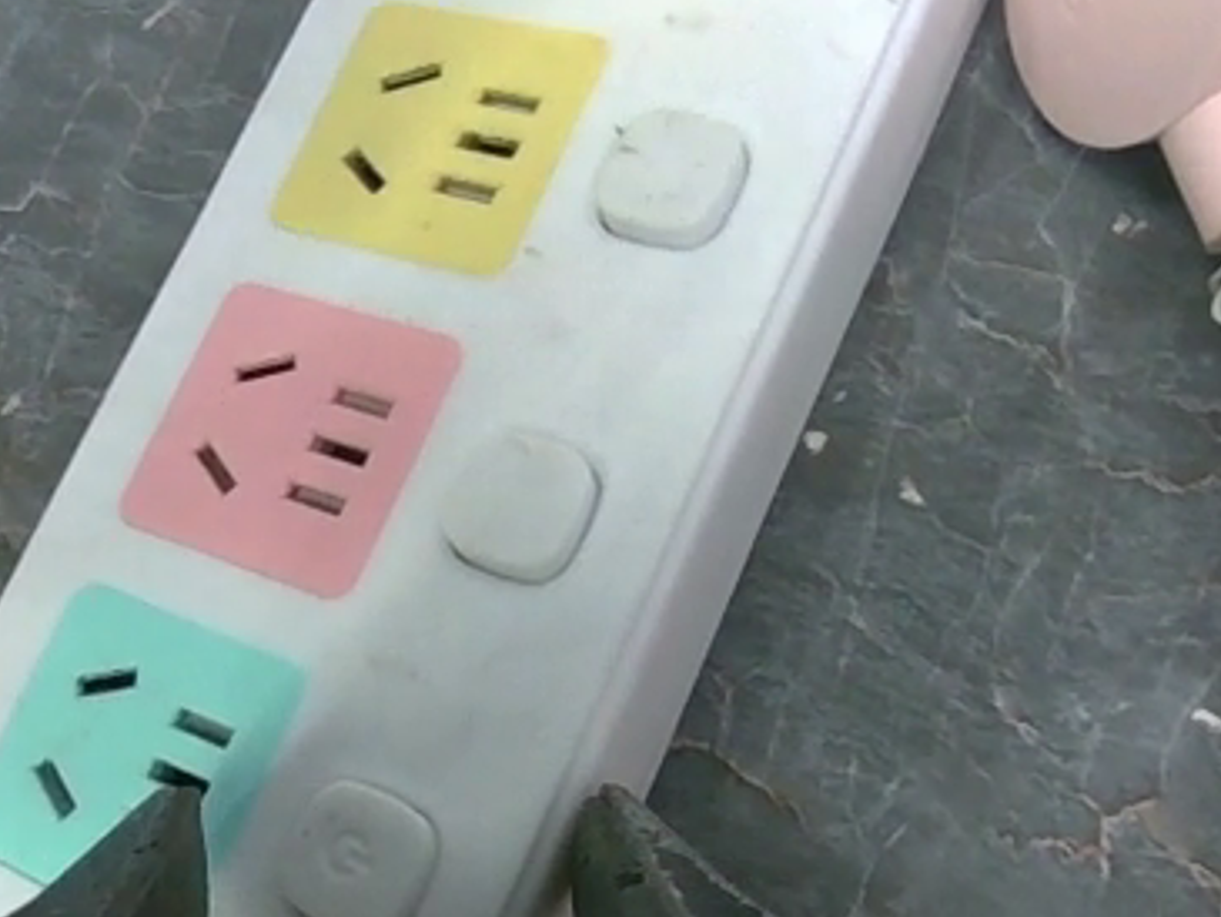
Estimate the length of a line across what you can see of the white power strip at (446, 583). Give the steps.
True size: about 7.7 cm
Opposite edges: (92, 429), (687, 689)
Size in pixels = sqrt((687 - 92)^2 + (689 - 429)^2) = 649 px
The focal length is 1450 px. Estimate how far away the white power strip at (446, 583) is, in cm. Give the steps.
Depth = focal length * true size / size in pixels = 1450 * 7.7 / 649 = 17.2 cm
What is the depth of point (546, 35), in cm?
17.4
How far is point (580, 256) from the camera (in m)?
0.164
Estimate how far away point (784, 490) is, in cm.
17.9
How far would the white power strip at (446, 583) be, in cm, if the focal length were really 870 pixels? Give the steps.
Depth = focal length * true size / size in pixels = 870 * 7.7 / 649 = 10.3 cm
